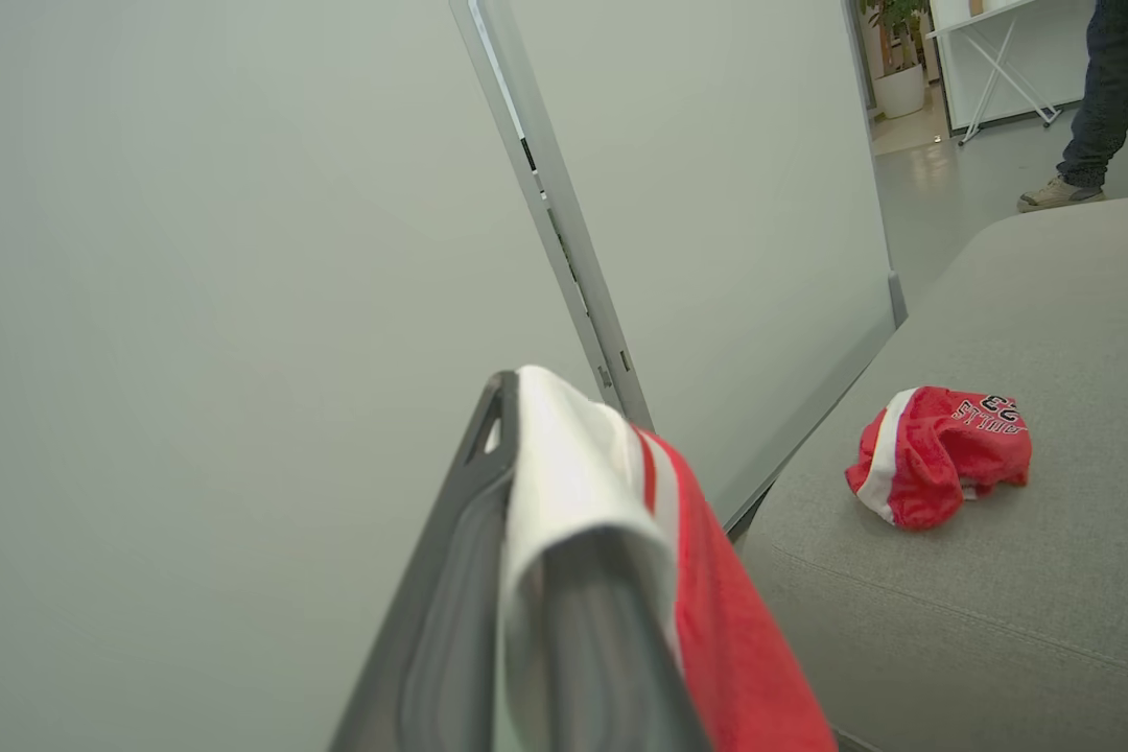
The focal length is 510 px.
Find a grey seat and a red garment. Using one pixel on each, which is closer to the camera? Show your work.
Grey seat: pixel (980, 628), depth ≈ 40.2 cm
Red garment: pixel (947, 447), depth ≈ 45.7 cm
Comparison: 40.2 < 45.7
Answer: grey seat
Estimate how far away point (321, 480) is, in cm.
55.6
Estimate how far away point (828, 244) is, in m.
1.11
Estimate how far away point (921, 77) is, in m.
3.96
